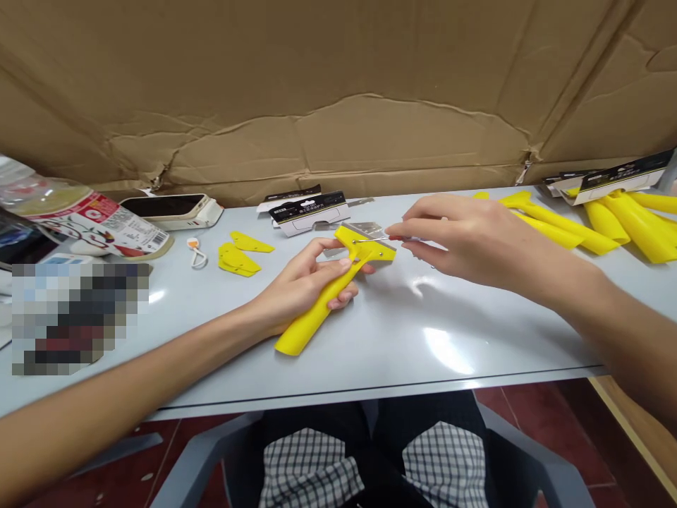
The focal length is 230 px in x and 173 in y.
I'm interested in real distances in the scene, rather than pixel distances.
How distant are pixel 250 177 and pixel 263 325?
1.121 ft

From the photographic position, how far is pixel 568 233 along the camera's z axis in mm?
266

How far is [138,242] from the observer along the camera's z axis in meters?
0.37

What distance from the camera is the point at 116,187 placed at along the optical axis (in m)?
0.46

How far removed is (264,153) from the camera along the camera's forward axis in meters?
0.39

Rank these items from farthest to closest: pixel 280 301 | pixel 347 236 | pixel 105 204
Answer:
1. pixel 105 204
2. pixel 347 236
3. pixel 280 301

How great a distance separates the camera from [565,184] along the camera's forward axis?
31.3 centimetres

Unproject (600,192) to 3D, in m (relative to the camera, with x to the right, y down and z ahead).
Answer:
(0.388, -0.122, 0.274)

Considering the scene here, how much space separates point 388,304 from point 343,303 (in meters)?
0.06

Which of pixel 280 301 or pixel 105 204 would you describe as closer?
pixel 280 301

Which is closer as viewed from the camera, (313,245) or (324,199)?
(313,245)

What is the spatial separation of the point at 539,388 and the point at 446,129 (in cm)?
110.9

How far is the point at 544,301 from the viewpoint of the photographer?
141 mm

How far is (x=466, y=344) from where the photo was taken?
0.714ft

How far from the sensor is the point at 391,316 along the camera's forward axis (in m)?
0.25

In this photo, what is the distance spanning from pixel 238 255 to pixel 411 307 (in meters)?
0.27

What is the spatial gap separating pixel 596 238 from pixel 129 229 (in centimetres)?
63.2

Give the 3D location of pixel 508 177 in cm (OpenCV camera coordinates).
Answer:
(32.4, -19.6, 38.3)

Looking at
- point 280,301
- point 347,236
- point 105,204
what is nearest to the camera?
point 280,301

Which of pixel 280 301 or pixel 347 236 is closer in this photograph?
pixel 280 301

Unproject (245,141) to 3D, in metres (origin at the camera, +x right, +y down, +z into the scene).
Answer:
(-0.142, -0.234, 0.381)

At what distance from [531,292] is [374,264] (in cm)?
18.9

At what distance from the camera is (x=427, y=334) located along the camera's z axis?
23.2 centimetres
